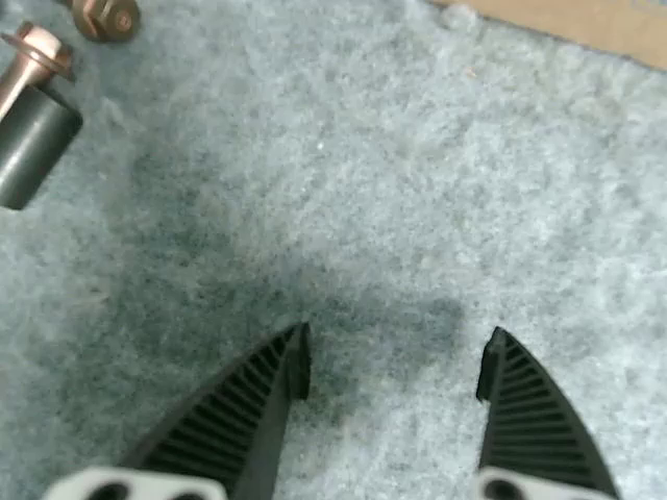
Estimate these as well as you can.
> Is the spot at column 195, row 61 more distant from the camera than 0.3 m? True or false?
false
